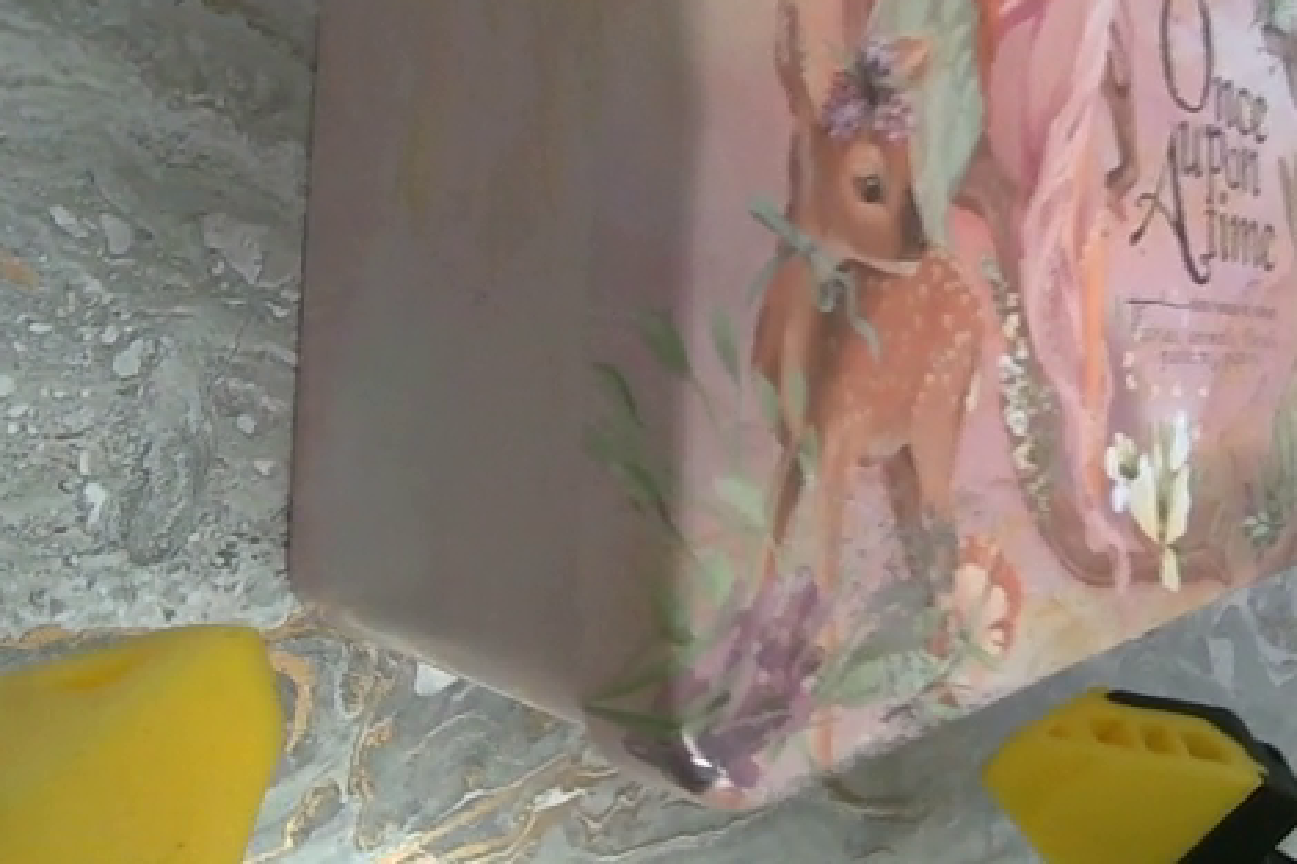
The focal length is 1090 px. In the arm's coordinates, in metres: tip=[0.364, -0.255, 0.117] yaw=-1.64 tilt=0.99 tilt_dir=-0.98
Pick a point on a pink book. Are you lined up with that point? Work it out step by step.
Pink book: pixel (829, 307)
Where the gripper would land if lowered straight down: (616, 642)
Gap right in the picture: about 0.024 m
Gap up in the picture: about 0.035 m
Picture right, in the arm's axes = (cos(yaw), sin(yaw)) = (cos(-1.64), sin(-1.64)) = (-0.069, -0.998)
Picture up, in the arm's axes = (-sin(yaw), cos(yaw)) = (0.998, -0.069)
Move = gap right * picture right + gap up * picture up = 0.024 * (-0.069, -0.998) + 0.035 * (0.998, -0.069) = (0.033, -0.026) m
Goal = tip + move = (0.364, -0.255) + (0.033, -0.026) = (0.397, -0.281) m
Length of the move = sqrt(0.033^2 + (-0.026)^2) = 0.042 m
Lined up (within 0.02 m)? 0.042 >= 0.02, so no
